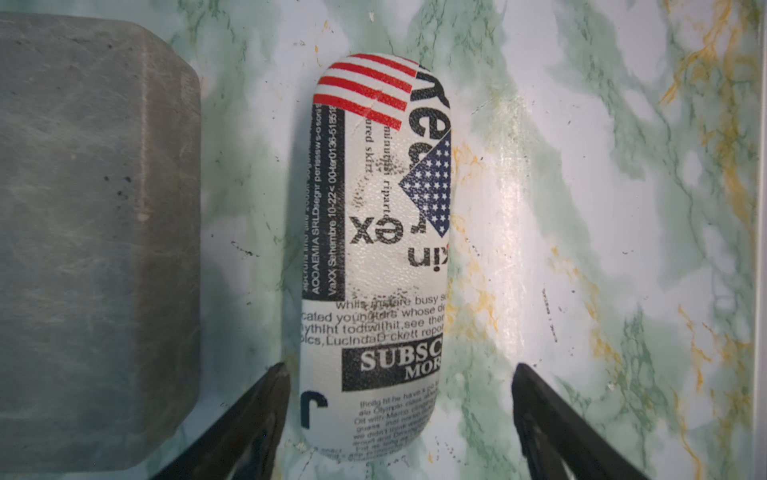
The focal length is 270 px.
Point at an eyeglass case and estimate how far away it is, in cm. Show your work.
Location: (373, 257)
Opposite edges: (304, 254), (448, 261)
Apparent size = sqrt((448 - 304)**2 + (261 - 254)**2) = 144 px
Real size ~ 5.8 cm
Depth = focal length * real size / apparent size = 270 * 5.8 / 144 = 10.9 cm
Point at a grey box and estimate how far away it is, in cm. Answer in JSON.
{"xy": [92, 233], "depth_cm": 10.0}
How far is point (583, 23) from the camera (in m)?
0.143
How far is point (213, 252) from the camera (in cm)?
13.5
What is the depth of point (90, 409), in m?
0.101
